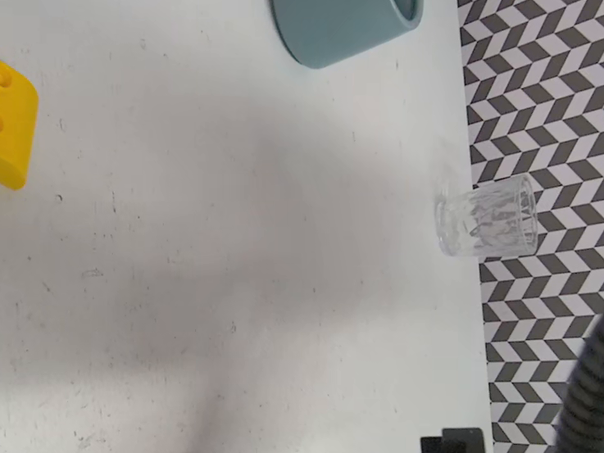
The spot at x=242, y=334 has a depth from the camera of 0.321 m.
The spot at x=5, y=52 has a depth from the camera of 0.209 m.
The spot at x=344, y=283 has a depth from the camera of 0.446 m.
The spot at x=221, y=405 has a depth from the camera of 0.294 m.
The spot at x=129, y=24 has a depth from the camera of 0.277 m.
